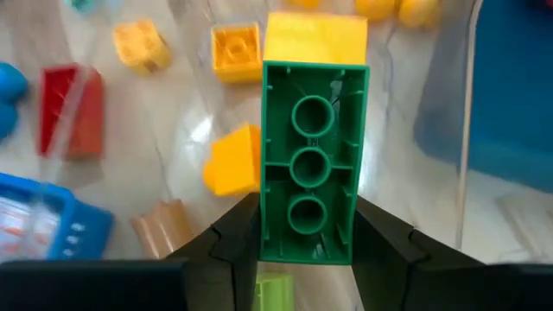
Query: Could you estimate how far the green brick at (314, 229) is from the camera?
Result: Somewhere near 9 centimetres.
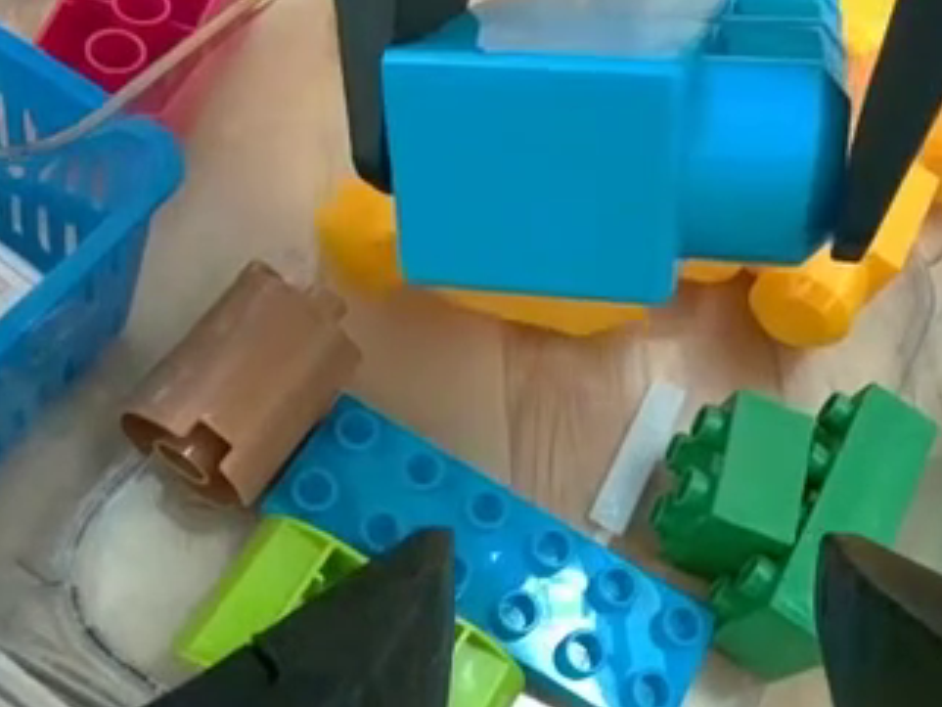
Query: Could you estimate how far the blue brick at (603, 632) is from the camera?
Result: Somewhere near 20 centimetres.
